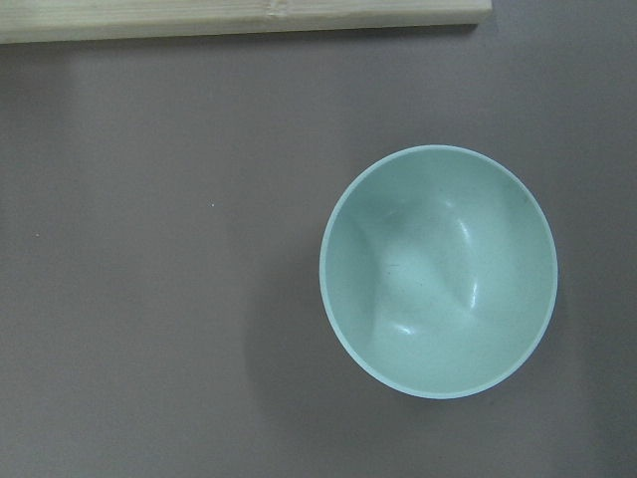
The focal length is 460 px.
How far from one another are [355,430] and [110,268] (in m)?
0.177

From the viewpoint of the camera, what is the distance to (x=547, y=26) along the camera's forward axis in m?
0.327

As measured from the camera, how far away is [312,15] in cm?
28.2

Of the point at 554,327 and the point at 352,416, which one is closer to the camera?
the point at 352,416

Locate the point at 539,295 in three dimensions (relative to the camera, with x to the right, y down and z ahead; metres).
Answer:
(0.124, 0.031, 0.260)

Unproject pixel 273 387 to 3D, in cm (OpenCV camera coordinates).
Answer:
(-2.7, 8.9, 28.0)

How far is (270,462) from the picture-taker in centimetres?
27.7

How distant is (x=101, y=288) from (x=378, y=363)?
0.539 feet

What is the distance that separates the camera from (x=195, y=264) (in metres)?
0.277

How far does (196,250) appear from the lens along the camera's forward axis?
278 millimetres

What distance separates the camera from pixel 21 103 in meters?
0.266

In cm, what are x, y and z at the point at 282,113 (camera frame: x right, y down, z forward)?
(-2.3, -8.1, 29.2)

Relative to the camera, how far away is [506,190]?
263 mm

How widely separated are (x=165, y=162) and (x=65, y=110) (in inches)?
2.53

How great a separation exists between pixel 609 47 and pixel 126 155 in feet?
1.128

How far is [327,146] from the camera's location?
0.296 m

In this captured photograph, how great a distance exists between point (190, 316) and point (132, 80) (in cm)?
14.6

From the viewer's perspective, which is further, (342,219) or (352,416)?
(352,416)

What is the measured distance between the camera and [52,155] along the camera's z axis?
10.53 inches

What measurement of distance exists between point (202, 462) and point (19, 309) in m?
0.136

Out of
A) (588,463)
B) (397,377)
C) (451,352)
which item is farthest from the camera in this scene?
(588,463)

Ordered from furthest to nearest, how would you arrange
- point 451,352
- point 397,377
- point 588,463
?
point 588,463 → point 451,352 → point 397,377

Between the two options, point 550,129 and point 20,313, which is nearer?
point 20,313
